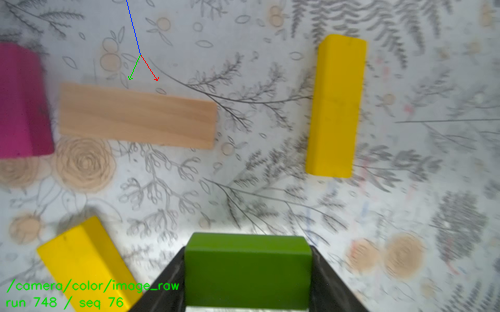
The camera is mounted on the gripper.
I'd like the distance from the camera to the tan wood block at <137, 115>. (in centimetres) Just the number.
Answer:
10.7
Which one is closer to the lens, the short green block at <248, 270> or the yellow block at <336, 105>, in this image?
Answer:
short green block
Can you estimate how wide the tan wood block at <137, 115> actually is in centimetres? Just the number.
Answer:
2.8
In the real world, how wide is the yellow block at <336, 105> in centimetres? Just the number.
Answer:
3.2
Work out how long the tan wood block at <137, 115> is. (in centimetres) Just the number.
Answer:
9.1
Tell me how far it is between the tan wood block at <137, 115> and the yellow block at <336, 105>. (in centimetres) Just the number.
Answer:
12.9
